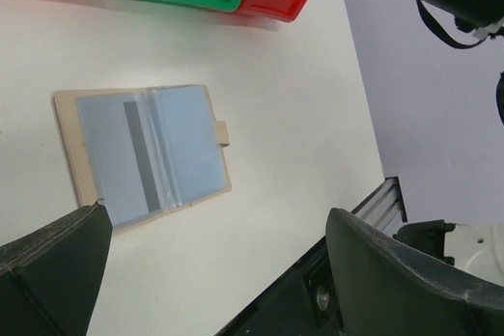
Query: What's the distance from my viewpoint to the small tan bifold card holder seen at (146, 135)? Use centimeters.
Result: Approximately 32.8 cm.
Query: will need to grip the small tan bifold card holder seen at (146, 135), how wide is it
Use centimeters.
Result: Approximately 10.1 cm.
